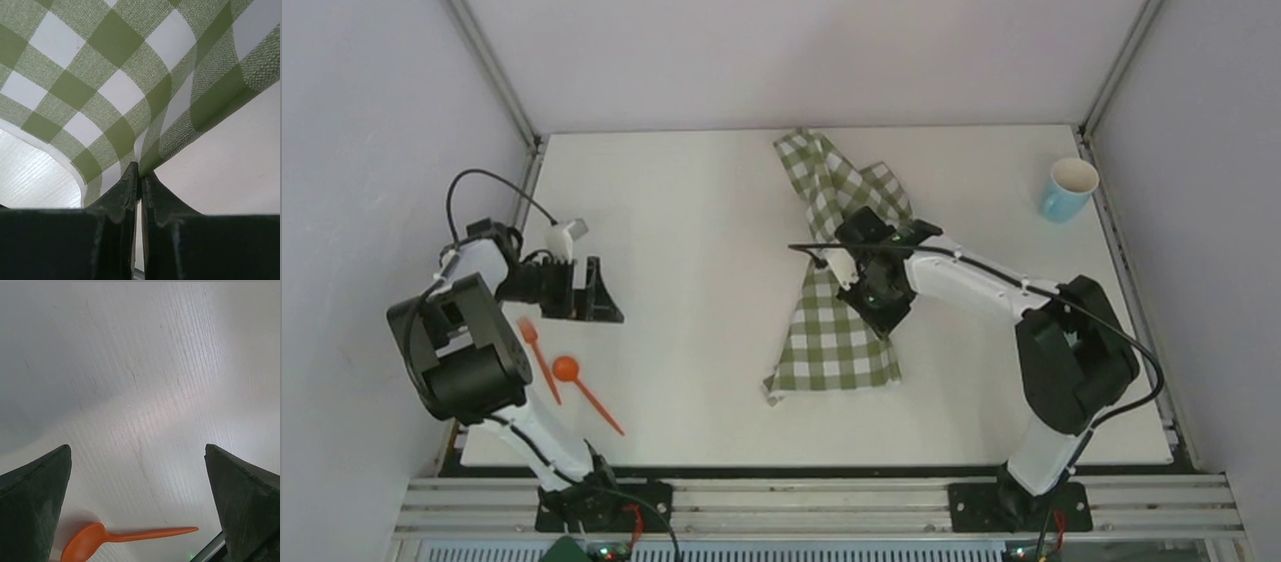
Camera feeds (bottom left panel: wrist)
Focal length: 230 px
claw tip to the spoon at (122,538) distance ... 12 cm
